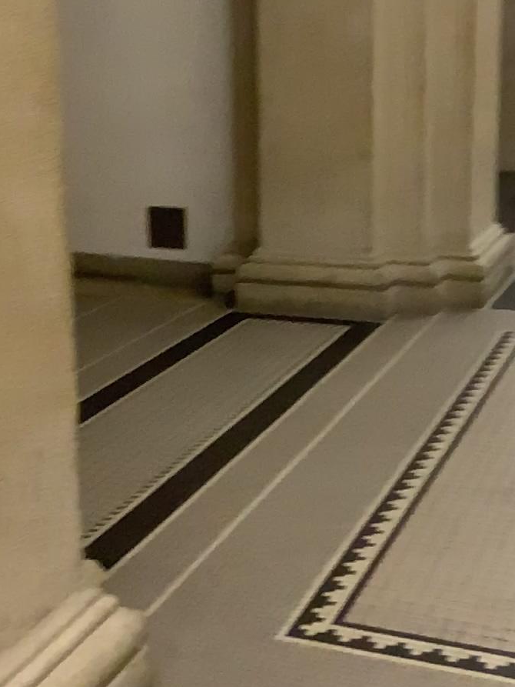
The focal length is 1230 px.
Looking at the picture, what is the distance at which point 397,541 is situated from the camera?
10.5 ft

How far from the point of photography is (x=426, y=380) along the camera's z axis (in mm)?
4530

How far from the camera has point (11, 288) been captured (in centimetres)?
209

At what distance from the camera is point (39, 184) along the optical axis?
6.94ft

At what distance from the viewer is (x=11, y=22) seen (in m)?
1.99

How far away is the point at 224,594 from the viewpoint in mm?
2949

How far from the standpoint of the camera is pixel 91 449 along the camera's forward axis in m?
3.92

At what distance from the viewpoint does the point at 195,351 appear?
501 cm
